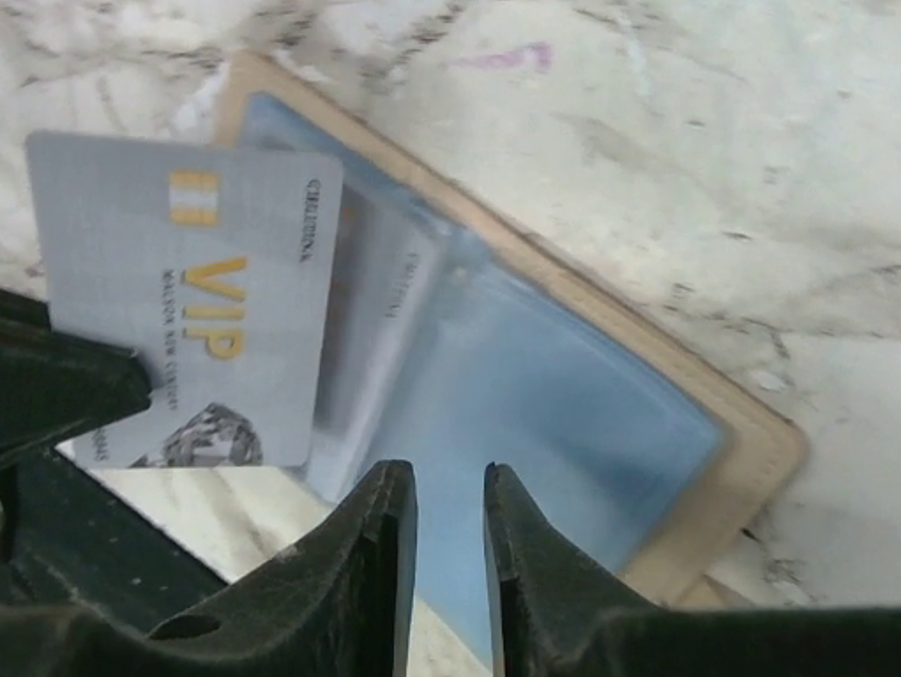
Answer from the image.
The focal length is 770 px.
For the fingertips to be even with the whole card holder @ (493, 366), the arm must advance 3.4 centimetres.
Measured from the fingertips, the silver VIP card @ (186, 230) is 6.8 centimetres away.
The lateral move that lines the hand up with the whole card holder is 1.0 centimetres right.
